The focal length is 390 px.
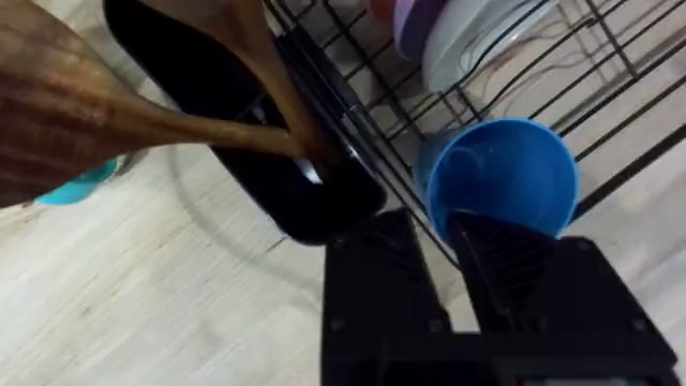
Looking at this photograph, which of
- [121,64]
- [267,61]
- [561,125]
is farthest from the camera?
[561,125]

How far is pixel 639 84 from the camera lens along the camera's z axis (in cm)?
30.9

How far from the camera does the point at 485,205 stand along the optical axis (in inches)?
10.63

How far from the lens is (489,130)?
23.6cm

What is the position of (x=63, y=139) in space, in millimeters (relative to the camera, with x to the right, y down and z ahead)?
(-93, -19, 131)

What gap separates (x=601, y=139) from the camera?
0.877 feet

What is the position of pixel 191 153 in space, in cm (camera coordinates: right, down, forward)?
(-11.7, -3.4, 30.9)

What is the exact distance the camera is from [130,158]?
0.31m

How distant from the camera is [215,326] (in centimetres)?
33.8

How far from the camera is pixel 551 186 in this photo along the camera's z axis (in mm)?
213

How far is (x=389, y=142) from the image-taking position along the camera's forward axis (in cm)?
31.0

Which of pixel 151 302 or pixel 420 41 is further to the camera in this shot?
pixel 151 302

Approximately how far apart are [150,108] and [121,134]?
0.046 ft

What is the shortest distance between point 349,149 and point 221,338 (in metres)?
0.23

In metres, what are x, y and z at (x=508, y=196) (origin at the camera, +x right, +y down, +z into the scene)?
(0.108, 0.000, 0.250)

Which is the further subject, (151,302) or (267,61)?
(151,302)

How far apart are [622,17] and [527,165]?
168 millimetres

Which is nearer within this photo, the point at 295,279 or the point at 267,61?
the point at 267,61

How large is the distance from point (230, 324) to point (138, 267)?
0.09 metres

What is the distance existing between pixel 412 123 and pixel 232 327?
0.23m

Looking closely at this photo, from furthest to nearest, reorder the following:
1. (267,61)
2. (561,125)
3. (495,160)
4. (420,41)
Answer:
(561,125), (495,160), (420,41), (267,61)

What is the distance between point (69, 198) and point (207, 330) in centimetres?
16.0

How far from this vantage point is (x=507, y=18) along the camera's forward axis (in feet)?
0.90
